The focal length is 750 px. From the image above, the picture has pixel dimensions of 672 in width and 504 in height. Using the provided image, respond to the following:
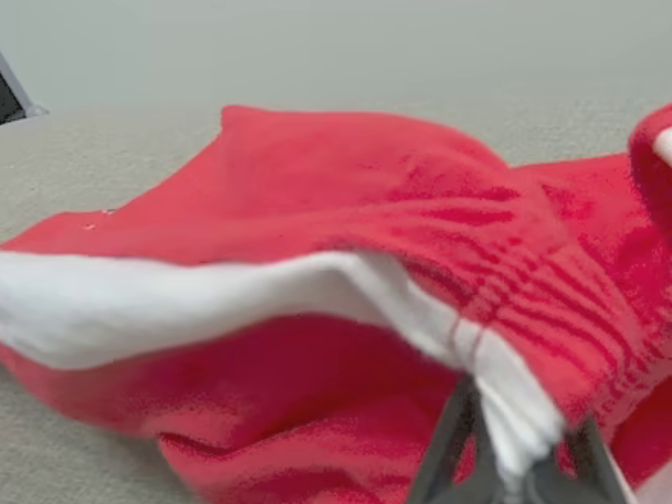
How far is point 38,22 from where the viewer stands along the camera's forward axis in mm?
1017

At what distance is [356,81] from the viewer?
0.810 m

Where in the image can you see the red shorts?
[321,180]

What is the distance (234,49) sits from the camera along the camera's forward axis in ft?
2.872

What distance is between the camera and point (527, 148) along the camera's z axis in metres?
0.304

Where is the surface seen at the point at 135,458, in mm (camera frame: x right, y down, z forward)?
(-54, 57, 219)

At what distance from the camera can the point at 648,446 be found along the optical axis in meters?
0.135

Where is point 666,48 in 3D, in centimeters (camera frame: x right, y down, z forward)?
(27.5, -17.4, 60.9)

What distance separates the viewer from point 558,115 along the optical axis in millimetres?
334

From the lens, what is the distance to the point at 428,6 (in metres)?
0.712

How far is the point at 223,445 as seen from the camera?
6.62 inches
